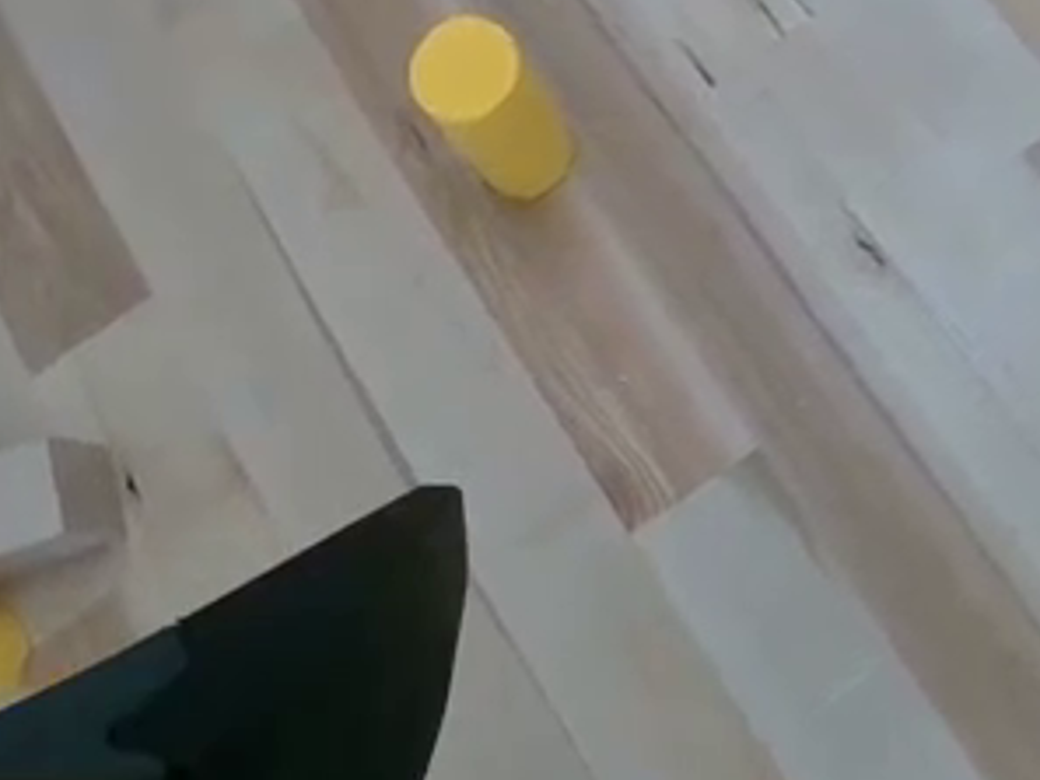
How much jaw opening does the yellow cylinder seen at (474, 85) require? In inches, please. The yellow cylinder seen at (474, 85): about 1.1in.
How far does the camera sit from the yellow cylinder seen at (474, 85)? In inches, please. That's 11.4in.
